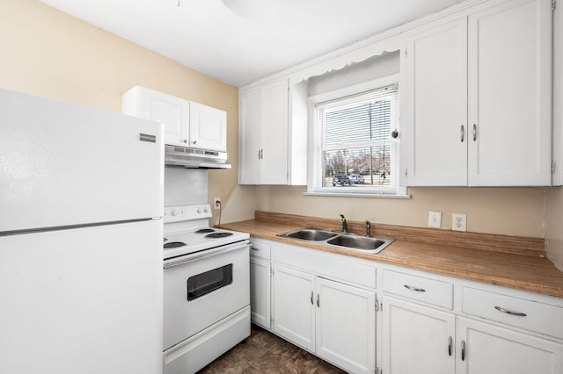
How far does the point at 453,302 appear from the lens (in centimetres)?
133

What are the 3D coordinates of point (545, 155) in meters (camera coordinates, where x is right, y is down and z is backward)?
(1.42, -0.17, -1.33)

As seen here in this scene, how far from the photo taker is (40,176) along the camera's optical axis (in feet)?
2.95

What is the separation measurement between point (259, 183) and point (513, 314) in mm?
2131

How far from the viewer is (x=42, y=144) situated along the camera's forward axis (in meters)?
0.90

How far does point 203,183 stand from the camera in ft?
8.32

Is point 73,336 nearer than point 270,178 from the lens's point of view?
Yes

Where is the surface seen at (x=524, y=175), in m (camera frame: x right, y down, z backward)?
(1.36, -0.07, -1.38)

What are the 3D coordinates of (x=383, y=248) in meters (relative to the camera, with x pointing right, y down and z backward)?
(0.72, 0.44, -1.75)

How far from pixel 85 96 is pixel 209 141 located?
0.93 meters

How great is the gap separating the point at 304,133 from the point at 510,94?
162cm

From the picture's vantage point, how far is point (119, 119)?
1104 mm

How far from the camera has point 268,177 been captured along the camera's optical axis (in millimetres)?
2631

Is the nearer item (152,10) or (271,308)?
(152,10)

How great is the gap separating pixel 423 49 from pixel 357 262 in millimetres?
1537

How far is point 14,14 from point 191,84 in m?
1.21

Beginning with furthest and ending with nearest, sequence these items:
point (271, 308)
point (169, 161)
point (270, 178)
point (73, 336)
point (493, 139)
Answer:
point (270, 178) → point (271, 308) → point (169, 161) → point (493, 139) → point (73, 336)

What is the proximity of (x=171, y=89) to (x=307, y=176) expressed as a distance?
158 centimetres

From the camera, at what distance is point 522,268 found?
134cm

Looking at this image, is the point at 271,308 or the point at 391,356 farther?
the point at 271,308

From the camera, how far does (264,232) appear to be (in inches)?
91.3

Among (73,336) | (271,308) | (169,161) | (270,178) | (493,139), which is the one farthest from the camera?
(270,178)

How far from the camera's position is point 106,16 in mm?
1748
